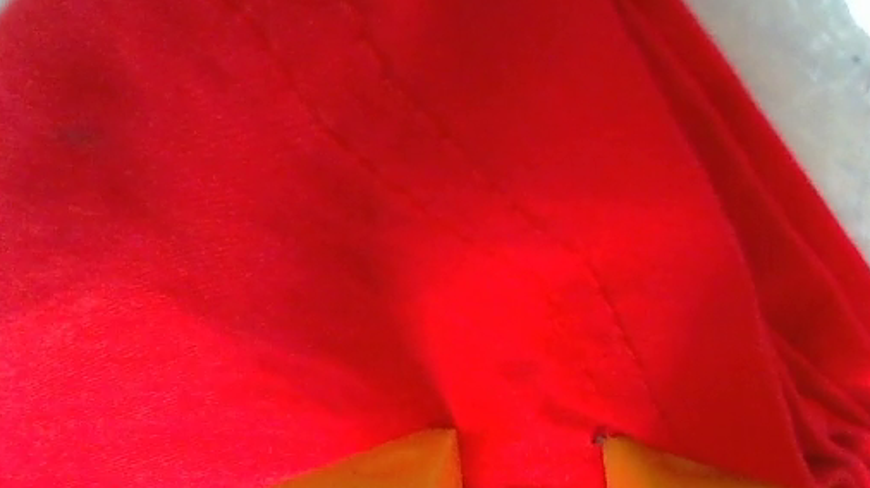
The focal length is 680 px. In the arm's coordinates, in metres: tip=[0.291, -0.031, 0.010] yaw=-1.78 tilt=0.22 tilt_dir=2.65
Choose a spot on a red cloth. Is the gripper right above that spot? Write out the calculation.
Red cloth: at (372, 153)
Where the gripper would land: (537, 463)
Error right in the image ≈ -0.014 m
Error up in the image ≈ 0.051 m
Image right, in the arm's axes = (cos(yaw), sin(yaw)) = (cos(-1.78), sin(-1.78)) = (-0.208, -0.978)
Image up, in the arm's axes = (-sin(yaw), cos(yaw)) = (0.978, -0.208)
Move = error right × image right + error up × image up = -0.014 × (-0.208, -0.978) + 0.051 × (0.978, -0.208) = (0.053, 0.003) m
New position = tip + move = (0.291, -0.031) + (0.053, 0.003) = (0.344, -0.028) m
Length of the move = √(0.053² + 0.003²) = 0.053 m
Lined up (within 0.02 m)? 0.053 ≥ 0.02, so no
